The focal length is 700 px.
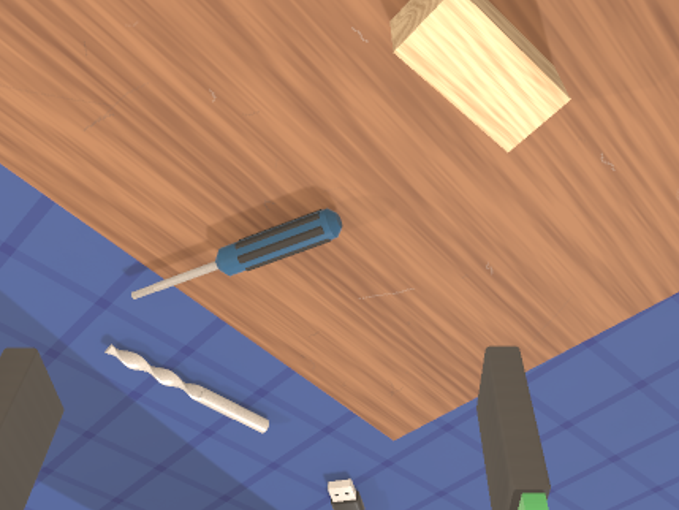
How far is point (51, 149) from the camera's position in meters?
0.234

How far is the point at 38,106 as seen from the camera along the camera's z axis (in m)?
0.224

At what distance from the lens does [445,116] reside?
0.733 feet

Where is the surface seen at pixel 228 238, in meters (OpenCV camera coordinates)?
(-0.040, -0.006, 0.257)

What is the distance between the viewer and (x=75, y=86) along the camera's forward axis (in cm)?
21.9

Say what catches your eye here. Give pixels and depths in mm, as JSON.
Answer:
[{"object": "USB stick", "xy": [347, 502], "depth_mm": 356}, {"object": "screwdriver", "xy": [263, 247], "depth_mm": 246}, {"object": "block", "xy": [477, 57], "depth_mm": 188}]

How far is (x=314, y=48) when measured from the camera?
21.0cm

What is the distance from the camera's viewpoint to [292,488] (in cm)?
36.2

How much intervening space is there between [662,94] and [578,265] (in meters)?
0.072

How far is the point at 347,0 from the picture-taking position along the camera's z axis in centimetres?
20.1

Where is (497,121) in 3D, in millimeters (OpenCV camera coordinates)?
(46, -38, 200)

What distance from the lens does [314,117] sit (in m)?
0.225
